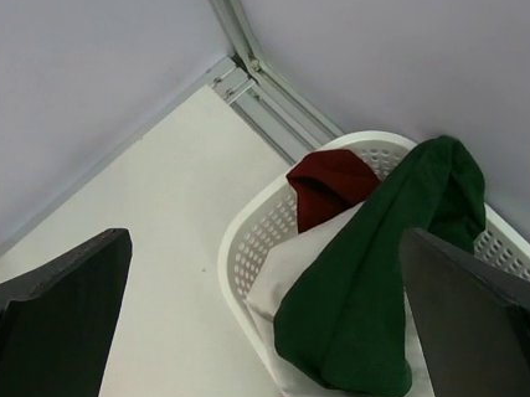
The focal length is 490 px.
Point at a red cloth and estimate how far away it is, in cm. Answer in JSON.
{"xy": [330, 181], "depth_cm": 46.6}
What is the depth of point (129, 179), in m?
0.654
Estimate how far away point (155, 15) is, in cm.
58.5
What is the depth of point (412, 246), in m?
0.143
